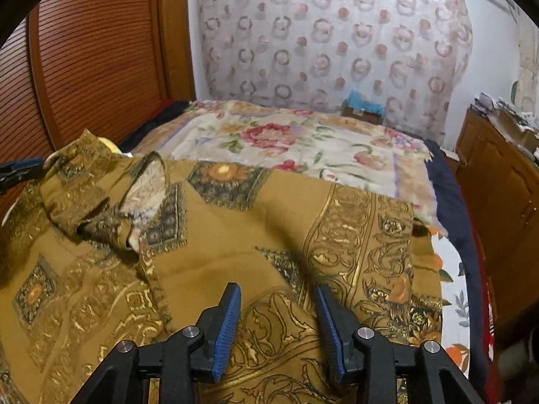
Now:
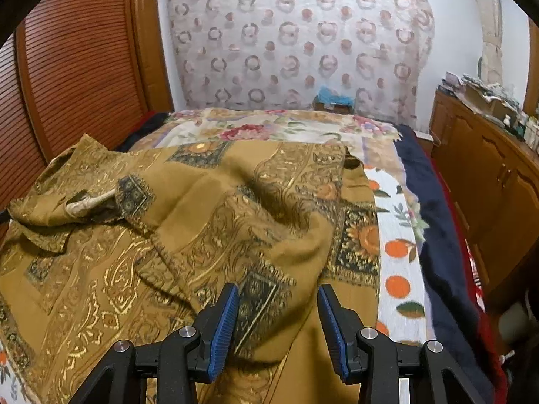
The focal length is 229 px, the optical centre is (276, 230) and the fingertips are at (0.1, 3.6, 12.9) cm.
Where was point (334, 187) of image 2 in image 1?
[407, 280]
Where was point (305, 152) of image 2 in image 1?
[367, 211]
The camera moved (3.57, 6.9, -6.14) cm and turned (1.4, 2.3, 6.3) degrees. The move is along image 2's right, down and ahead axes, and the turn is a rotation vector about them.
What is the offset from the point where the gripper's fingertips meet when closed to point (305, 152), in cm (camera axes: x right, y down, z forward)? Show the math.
Same point in image 1: (367, 211)
Lens distortion: small
Without the rotation = (367, 211) rotated by (-1.4, -2.3, -6.3) degrees = (354, 208)
Parallax in y = 208 - 152 = 56 px
Pixels from centre = 208 - 230 = -22 px
Depth = (focal length * move down - pixels from centre * move ahead) / parallax = (229 * 6.9 - (-22) * (-6.14)) / 56 = (1580.1 - 135.08) / 56 = 1445.02 / 56 = 25.8 cm
Right of the camera ≈ 3.4 cm
Down from the camera ≈ -9.2 cm
Offset = (right, down, depth) - fingertips = (3.4, -9.2, 25.8) - (0.1, 3.6, 12.9) = (3.3, -12.8, 12.9) cm
Between the fingers? no
